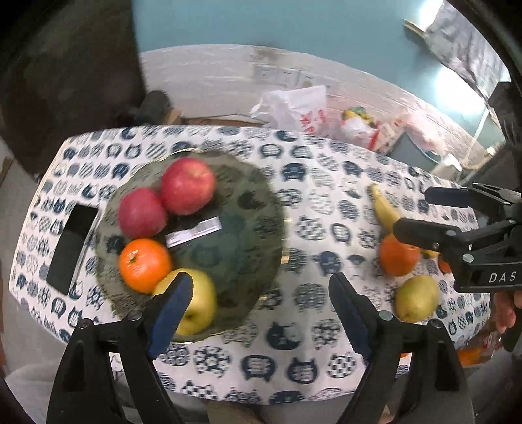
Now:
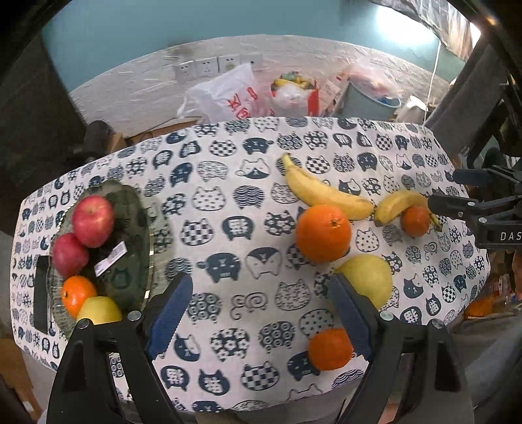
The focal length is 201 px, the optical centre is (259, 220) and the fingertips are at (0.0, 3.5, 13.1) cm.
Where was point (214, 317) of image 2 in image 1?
[319, 307]
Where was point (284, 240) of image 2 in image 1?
[369, 252]
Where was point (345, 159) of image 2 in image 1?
[410, 200]
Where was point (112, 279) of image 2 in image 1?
[192, 253]
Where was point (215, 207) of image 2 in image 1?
[325, 211]
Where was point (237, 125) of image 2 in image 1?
[339, 146]
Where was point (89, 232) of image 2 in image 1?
[187, 196]
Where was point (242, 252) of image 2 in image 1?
[343, 255]
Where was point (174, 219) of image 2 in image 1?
[288, 211]
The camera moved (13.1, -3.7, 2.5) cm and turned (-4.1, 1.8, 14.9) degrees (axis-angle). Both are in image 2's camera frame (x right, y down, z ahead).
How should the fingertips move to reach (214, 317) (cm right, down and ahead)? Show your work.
Match in image 1: (319, 307)
Lens distortion: too large to triangulate
Estimated depth: about 19.0 cm
Right of the camera: about -4.7 cm
Down from the camera: about 10.3 cm
From the fingertips = (right, down, depth) - fingertips = (-4.7, 10.3, 19.0) - (0.0, 3.5, 13.1) = (-4.7, 6.8, 5.9) cm
Between the fingers? no
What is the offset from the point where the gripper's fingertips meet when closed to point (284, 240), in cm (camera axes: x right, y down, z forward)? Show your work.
Match in image 1: (369, 252)
Lens distortion: too large to triangulate
Estimated depth: about 24.7 cm
Right of the camera = (x - centre x) * depth / focal length = (284 - 259) * 24.7 / 201 = 3.1 cm
Down from the camera = (y - centre y) * depth / focal length = (240 - 220) * 24.7 / 201 = 2.5 cm
From the fingertips = (right, down, depth) - fingertips = (3.1, 2.5, 24.7) - (0.0, 3.5, 13.1) = (3.1, -1.0, 11.6) cm
Between the fingers? no
